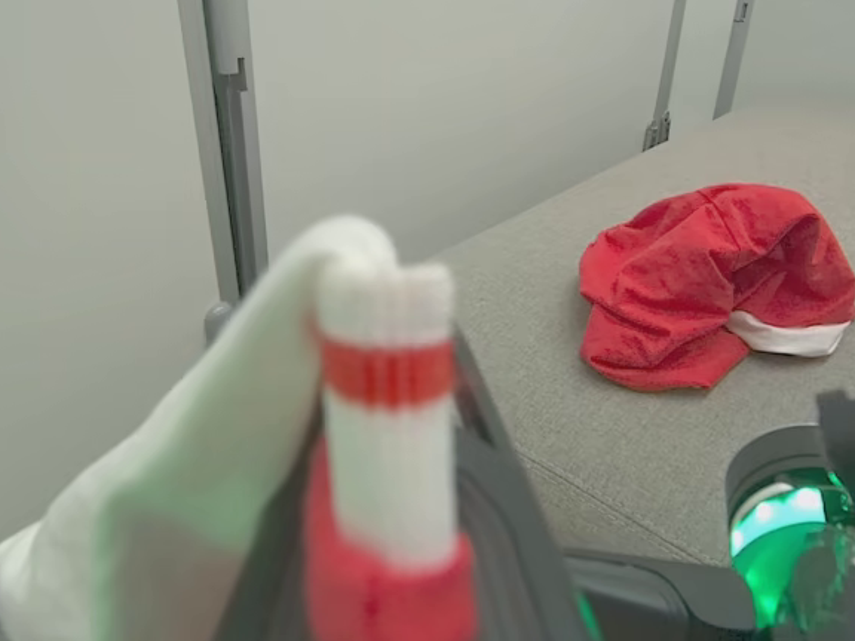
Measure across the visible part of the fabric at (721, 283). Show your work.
Real size ≈ 17.0 cm
Endpoints: (589, 321), (840, 249)
Size in pixels = √((840 − 589)² + (321 − 249)²) = 261 px
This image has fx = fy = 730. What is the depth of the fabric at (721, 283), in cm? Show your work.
Depth = focal length × real size / size in pixels = 730 × 17.0 / 261 = 47.5 cm
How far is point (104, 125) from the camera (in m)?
0.629
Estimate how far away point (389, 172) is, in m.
0.939
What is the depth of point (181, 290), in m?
0.753
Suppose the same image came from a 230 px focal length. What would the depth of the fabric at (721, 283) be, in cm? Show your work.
Depth = focal length × real size / size in pixels = 230 × 17.0 / 261 = 15.0 cm
